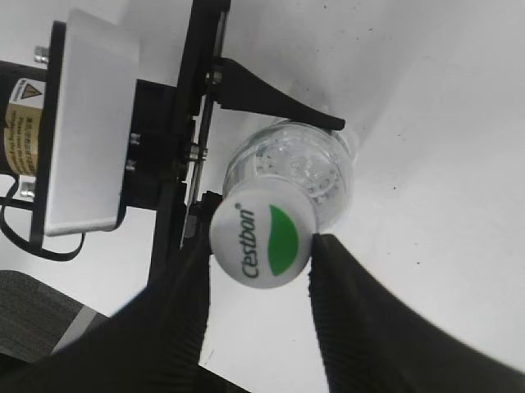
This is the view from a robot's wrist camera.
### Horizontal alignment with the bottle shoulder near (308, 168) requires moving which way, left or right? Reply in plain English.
With respect to the fingers, the bottle shoulder near (308, 168) is located on the right.

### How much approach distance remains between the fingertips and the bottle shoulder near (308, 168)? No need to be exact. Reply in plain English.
Depth-wise, along the approach, the bottle shoulder near (308, 168) lies in front of the fingers by 6 centimeters.

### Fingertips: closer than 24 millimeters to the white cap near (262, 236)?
Yes.

